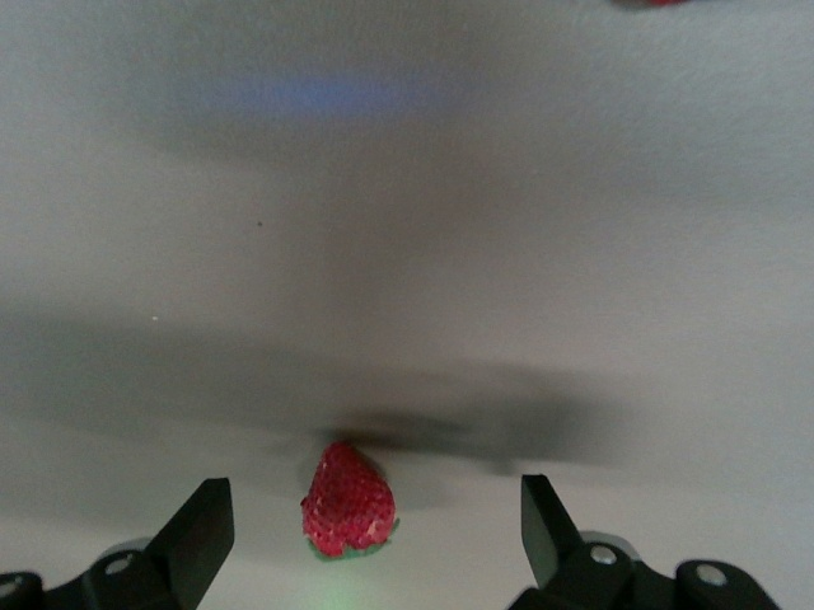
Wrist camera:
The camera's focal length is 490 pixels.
Looking at this photo, what's the depth of the red strawberry near 349,507? Report lengths in cm. Roughly is fine.
Approximately 16 cm
What's the red strawberry near 349,507's width? Report lengths in cm. Roughly is fine.
Approximately 3 cm
